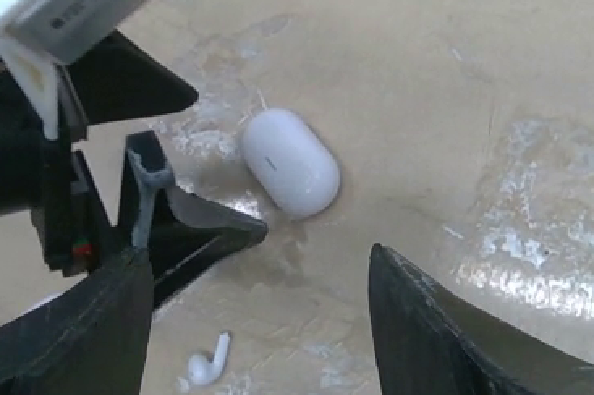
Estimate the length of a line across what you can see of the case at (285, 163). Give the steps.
Actual size ~ 4.0 cm
Endpoints: (261, 184), (319, 137)
Size in pixels = sqrt((319 - 261)**2 + (184 - 137)**2) = 75 px
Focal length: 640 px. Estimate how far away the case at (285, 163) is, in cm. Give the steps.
Distance = focal length * actual size / size in pixels = 640 * 4.0 / 75 = 34.1 cm
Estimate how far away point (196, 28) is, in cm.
42.0
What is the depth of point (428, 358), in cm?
9.4
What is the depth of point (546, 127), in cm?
32.0
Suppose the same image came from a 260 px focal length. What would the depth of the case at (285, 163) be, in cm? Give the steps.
Distance = focal length * actual size / size in pixels = 260 * 4.0 / 75 = 13.9 cm
